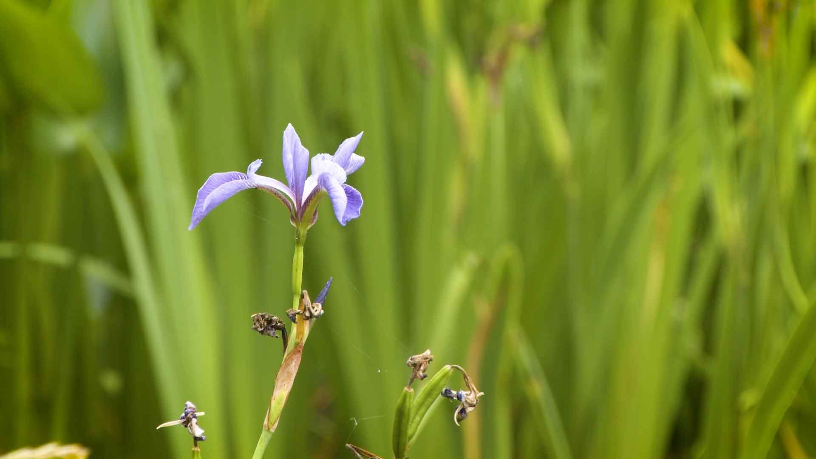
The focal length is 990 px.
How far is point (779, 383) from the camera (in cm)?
60.0
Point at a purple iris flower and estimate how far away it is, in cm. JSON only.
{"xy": [297, 181], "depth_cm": 42.3}
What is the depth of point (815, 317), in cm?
57.3
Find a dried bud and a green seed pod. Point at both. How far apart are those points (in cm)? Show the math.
Dried bud: at (463, 396), depth ≈ 46.5 cm
Green seed pod: at (428, 399), depth ≈ 43.3 cm
Gap across the image ≈ 1.8 cm
Depth gap = 46.5 − 43.3 = 3.2 cm
Straight-line distance = √(gap across the image² + depth gap²) = √(1.8² + 3.2²) = 3.7 cm
